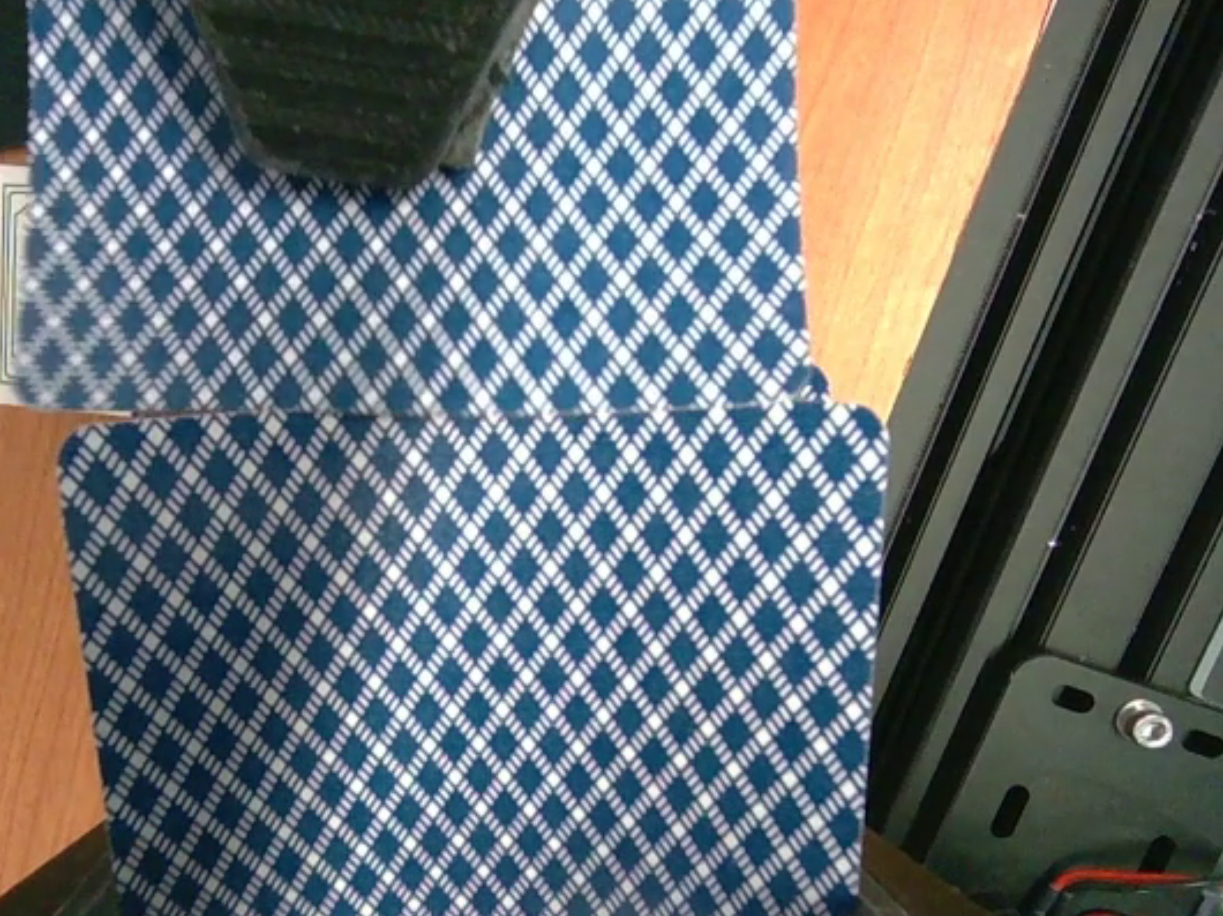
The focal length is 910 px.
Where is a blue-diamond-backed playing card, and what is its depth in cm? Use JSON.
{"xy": [483, 709], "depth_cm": 7.2}
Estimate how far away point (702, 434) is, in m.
0.068
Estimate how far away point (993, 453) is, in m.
0.256
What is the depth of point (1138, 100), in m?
0.237
